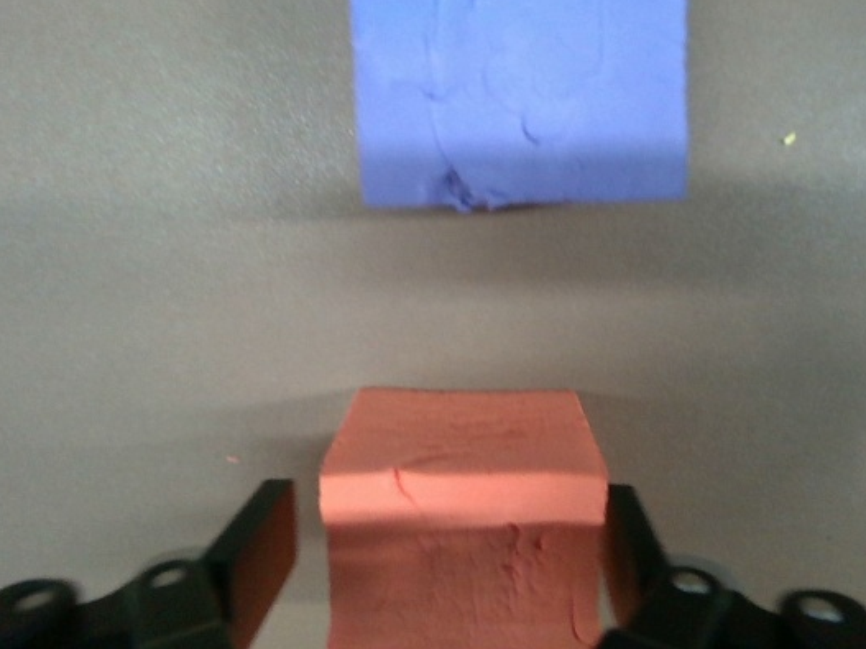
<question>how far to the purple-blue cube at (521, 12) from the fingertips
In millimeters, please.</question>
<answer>124 mm</answer>
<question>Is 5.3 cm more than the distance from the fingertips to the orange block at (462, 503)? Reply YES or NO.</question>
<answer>YES</answer>
